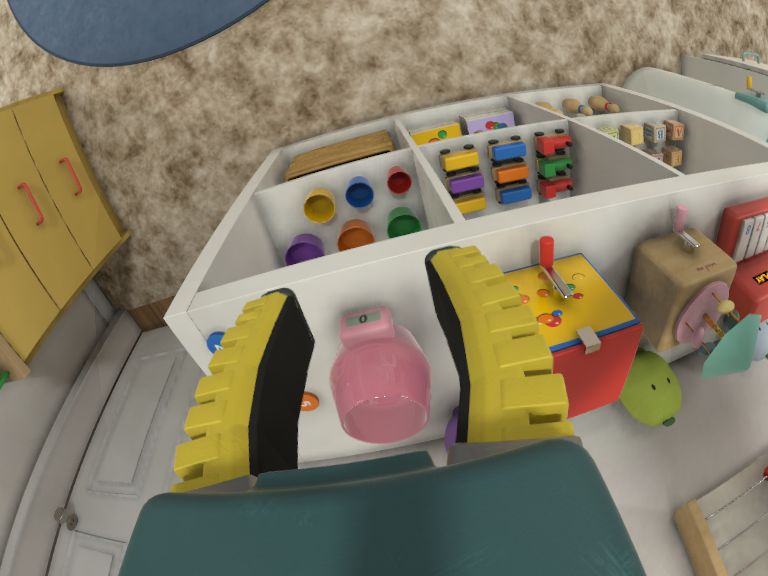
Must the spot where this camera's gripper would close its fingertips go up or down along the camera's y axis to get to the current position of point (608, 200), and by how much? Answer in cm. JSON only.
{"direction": "up", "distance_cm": 11.2}

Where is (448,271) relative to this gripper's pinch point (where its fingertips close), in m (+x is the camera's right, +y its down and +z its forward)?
(0.027, -0.013, -0.023)

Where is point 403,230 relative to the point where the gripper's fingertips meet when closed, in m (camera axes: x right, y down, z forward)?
(0.049, -0.133, 0.659)

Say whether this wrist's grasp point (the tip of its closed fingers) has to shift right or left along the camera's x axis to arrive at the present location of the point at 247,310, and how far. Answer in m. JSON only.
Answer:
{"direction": "left", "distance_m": 0.044}

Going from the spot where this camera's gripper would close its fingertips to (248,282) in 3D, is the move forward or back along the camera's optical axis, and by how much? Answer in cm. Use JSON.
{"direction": "forward", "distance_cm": 28.3}

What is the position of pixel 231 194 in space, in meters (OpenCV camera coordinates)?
(-0.500, -0.307, 1.112)

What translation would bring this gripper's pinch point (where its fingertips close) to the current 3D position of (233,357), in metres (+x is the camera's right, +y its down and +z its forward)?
(-0.038, 0.014, -0.037)

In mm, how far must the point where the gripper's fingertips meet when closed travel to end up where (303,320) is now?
26

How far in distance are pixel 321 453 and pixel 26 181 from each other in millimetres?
1052

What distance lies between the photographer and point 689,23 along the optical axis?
0.776 metres

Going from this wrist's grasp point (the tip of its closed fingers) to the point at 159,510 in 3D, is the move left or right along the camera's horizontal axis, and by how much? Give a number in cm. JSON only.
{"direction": "left", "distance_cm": 3.2}

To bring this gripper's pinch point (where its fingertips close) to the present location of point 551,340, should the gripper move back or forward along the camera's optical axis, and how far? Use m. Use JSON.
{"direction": "forward", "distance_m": 0.174}

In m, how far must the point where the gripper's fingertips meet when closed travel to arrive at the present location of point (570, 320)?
0.265

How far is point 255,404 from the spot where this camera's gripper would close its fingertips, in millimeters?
64

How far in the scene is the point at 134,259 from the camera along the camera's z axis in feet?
3.963

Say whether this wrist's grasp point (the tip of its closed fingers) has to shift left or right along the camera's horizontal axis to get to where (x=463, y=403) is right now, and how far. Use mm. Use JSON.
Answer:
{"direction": "right", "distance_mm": 23}

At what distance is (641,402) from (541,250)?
331 millimetres

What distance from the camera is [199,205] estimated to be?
44.08 inches

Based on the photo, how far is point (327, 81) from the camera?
36.87 inches

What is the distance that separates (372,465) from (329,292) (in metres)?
0.359
